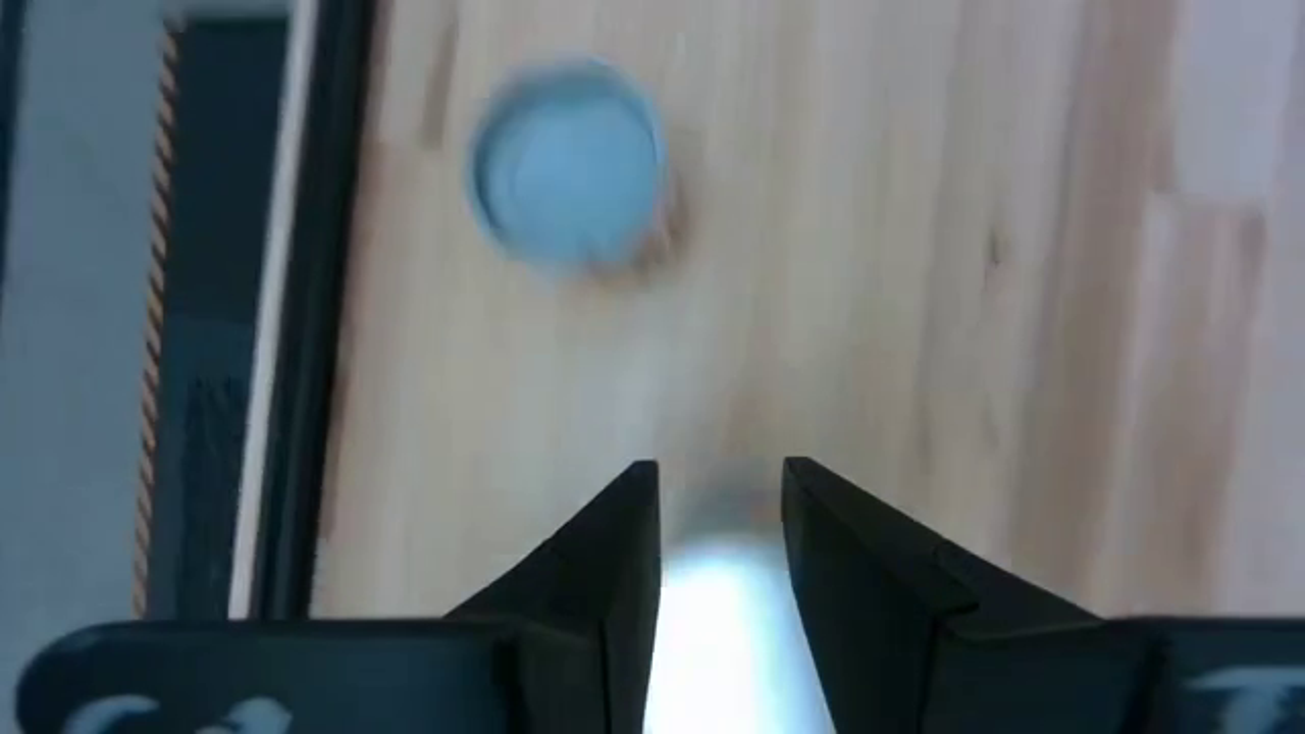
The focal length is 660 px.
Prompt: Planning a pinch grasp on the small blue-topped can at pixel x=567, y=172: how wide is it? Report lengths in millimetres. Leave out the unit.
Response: 64

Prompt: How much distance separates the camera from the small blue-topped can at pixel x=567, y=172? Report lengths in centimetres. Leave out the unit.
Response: 21.0

